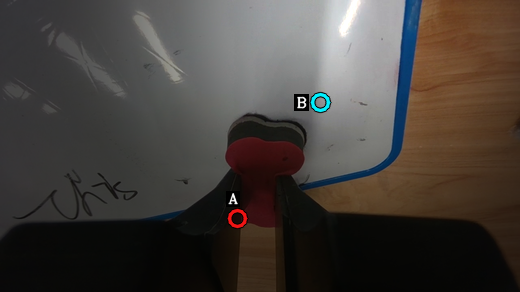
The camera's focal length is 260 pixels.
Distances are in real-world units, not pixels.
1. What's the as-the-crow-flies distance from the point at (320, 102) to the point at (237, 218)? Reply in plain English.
They're about 0.073m apart.
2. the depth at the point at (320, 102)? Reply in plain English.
That's 0.137m.
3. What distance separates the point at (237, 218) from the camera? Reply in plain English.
It's roughly 0.122m from the lens.
